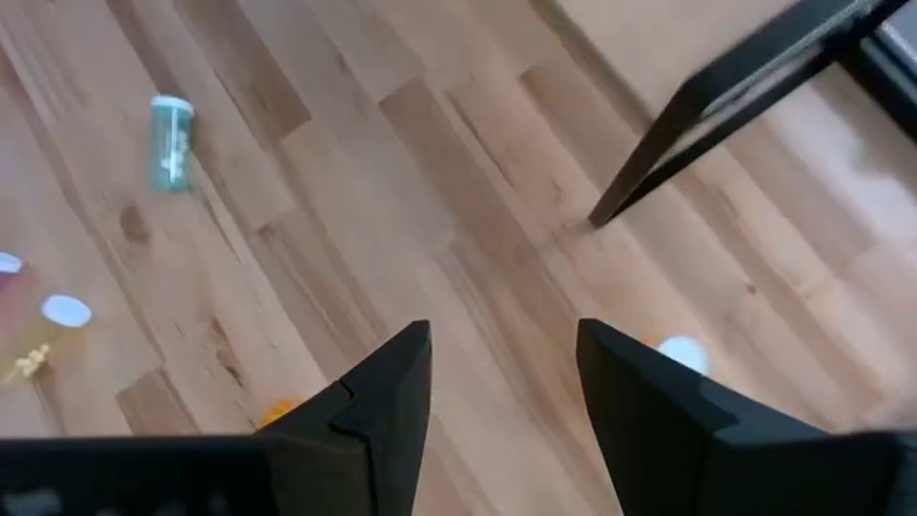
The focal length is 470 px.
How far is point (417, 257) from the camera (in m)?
0.320
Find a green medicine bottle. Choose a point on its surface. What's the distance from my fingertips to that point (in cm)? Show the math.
Where the fingertips would meet: pixel (511, 337), depth ≈ 10.9 cm
Green medicine bottle: pixel (174, 109), depth ≈ 32.7 cm
Ahead = object depth − fingertip depth = 32.7 − 10.9 = 21.8 cm
Right of the fingertips ≈ -21.9 cm
Down from the fingertips ≈ -12.4 cm
Straight-line distance = √(ahead² + right² + down²) = √(21.8² + (-21.9)² + (-12.4)²) = 33.3 cm
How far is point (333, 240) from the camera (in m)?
0.325
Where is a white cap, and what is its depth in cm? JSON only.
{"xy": [65, 310], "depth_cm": 31.9}
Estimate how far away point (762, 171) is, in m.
0.314
